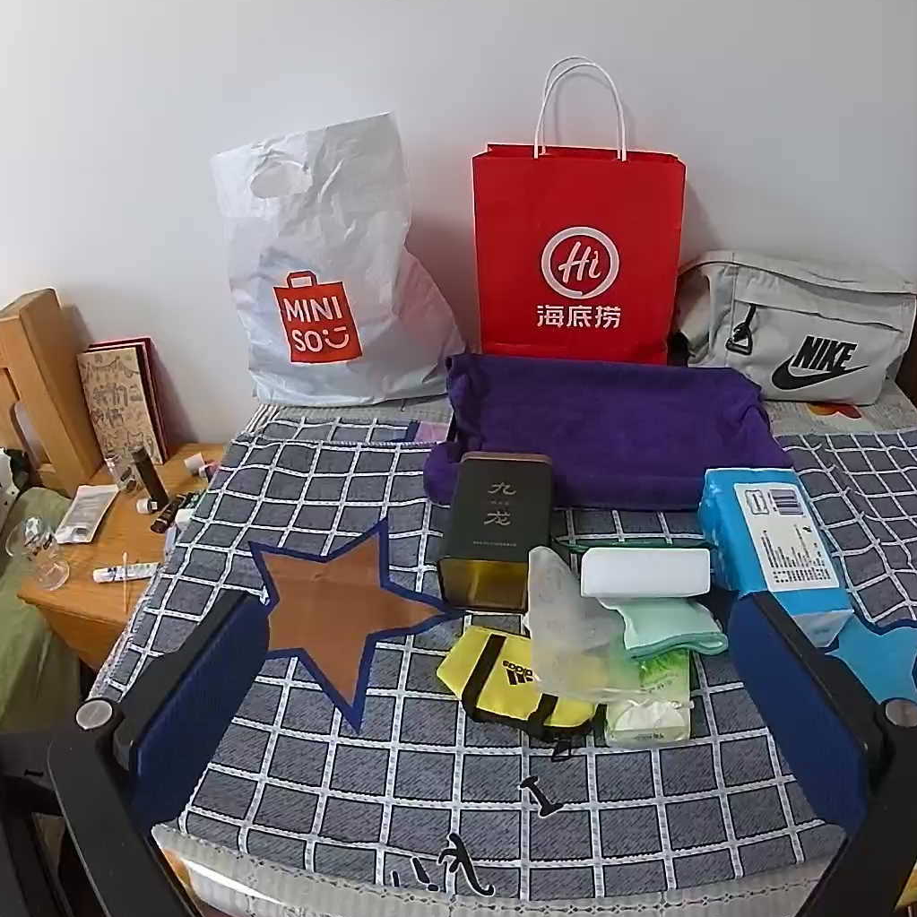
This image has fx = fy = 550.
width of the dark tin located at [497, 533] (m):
0.076
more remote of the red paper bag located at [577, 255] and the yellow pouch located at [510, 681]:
red paper bag
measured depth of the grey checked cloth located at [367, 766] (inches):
12.1
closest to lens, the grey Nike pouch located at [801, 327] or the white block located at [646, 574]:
white block
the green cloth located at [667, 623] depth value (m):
0.340
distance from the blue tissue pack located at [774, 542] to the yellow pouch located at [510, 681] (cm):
22.5
